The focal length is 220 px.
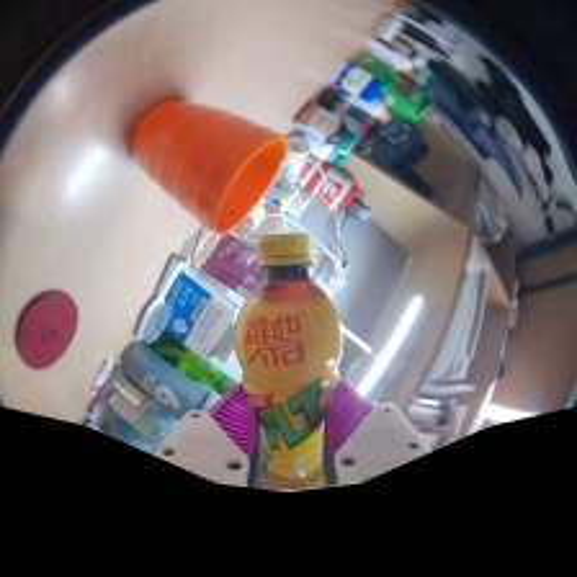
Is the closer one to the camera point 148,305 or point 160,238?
point 160,238

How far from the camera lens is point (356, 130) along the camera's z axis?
1.319 feet

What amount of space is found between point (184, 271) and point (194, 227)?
9.4cm

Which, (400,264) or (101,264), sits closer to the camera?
(101,264)

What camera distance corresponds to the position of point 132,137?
97mm

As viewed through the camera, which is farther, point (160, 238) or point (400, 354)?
point (400, 354)

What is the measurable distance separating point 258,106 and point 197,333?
0.38 meters

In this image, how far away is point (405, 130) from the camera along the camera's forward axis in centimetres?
48.4

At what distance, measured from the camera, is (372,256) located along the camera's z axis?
773 millimetres

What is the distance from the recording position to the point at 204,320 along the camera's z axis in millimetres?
384

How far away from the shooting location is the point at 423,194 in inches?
29.92

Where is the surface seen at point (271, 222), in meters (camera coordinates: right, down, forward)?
(-0.047, -0.166, 0.564)

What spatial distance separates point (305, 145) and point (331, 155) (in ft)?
0.20

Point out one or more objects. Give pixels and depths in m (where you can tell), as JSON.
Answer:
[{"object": "yellow drink bottle", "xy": [282, 369]}, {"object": "orange plastic cup", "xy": [212, 160], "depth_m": 0.092}, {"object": "red disc", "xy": [45, 325]}, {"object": "pale bench", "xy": [78, 233]}]

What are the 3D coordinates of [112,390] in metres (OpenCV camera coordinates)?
(-0.320, 0.185, 0.270)

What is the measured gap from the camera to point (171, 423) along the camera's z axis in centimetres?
32.0

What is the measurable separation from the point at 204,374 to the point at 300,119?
0.51 metres

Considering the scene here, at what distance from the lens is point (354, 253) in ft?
2.49
